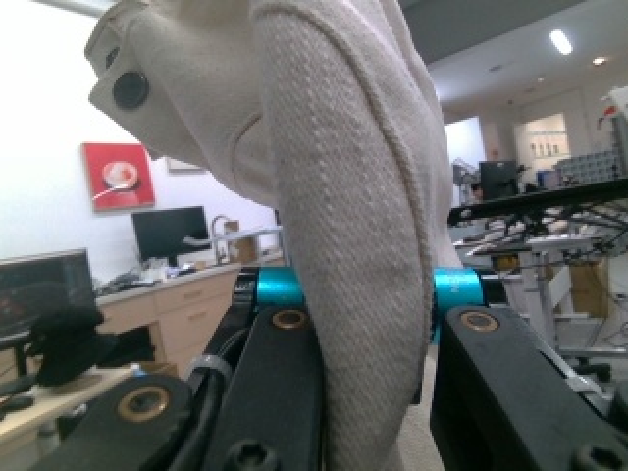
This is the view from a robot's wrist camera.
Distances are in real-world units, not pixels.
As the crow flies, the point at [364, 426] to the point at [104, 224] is 3.42 m.
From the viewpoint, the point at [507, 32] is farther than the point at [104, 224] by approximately 1.74 m.
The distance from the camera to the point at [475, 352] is 0.07 m.
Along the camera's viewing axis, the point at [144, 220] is 3.25 m out.
